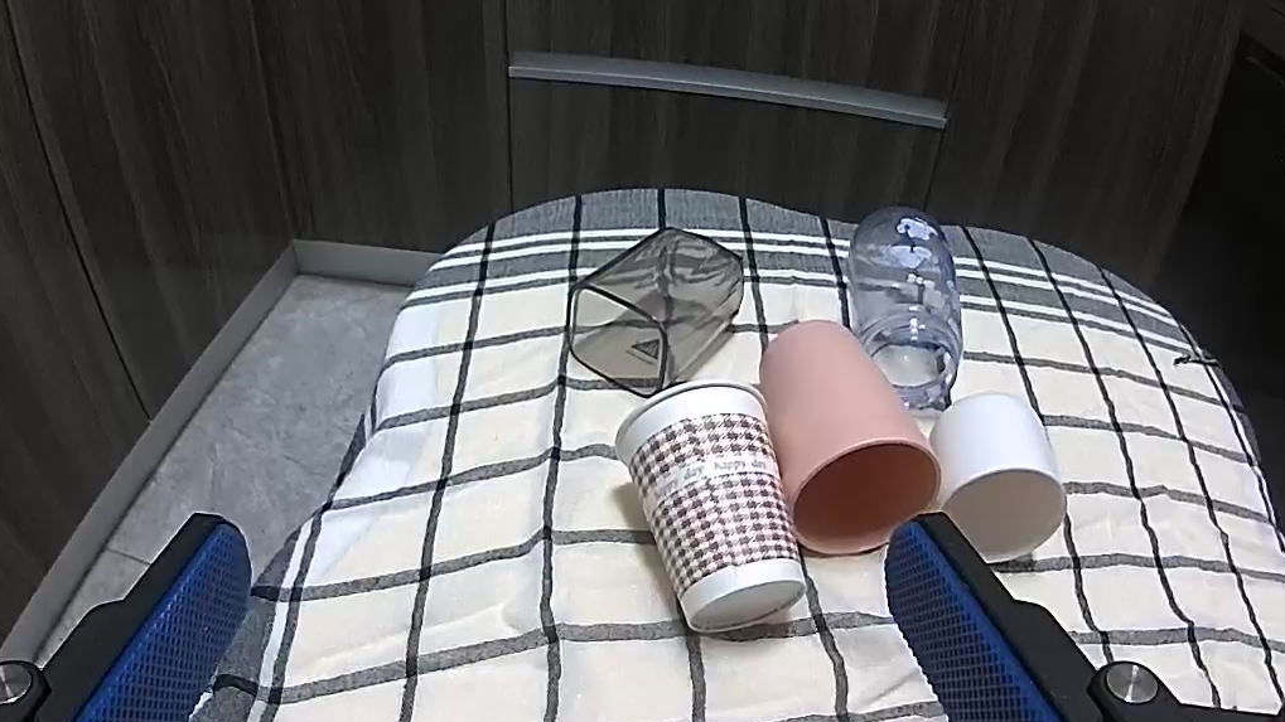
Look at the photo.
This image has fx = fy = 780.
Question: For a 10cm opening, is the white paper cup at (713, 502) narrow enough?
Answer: yes

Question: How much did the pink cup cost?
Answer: Can't tell from the photo.

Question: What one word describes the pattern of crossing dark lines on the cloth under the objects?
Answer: Checked

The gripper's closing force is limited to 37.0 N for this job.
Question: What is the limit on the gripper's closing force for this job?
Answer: The closing force is limited to 37.0 N.

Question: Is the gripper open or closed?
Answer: It is open.

